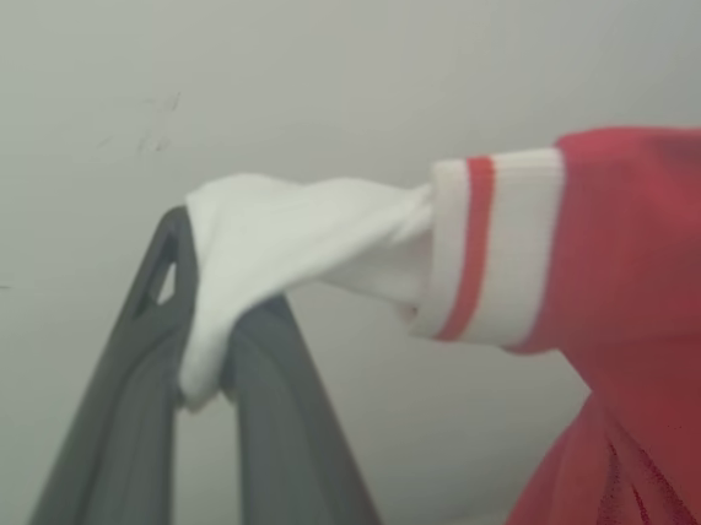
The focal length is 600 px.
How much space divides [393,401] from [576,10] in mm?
334

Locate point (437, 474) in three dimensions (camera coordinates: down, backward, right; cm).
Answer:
(18.9, -59.5, 7.3)

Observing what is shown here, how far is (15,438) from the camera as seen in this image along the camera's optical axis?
436 mm

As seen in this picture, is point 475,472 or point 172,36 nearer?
point 172,36

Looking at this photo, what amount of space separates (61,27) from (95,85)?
0.040 meters

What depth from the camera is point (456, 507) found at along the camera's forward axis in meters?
0.625

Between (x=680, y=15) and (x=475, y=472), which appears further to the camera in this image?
(x=475, y=472)

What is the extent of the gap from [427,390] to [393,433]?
4.9 cm

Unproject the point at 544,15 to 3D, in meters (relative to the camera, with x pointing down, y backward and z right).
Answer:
(-0.172, -0.428, 0.133)

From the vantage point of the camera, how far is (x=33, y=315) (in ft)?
1.306

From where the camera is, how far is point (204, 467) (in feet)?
1.551

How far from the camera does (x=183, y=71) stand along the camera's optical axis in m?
0.360

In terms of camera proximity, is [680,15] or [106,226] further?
[680,15]

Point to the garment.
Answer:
(303, 238)

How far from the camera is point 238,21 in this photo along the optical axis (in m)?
0.359

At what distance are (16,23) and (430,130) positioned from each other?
28.4 centimetres

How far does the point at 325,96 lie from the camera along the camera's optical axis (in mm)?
399

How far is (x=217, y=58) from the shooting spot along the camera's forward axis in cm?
36.4
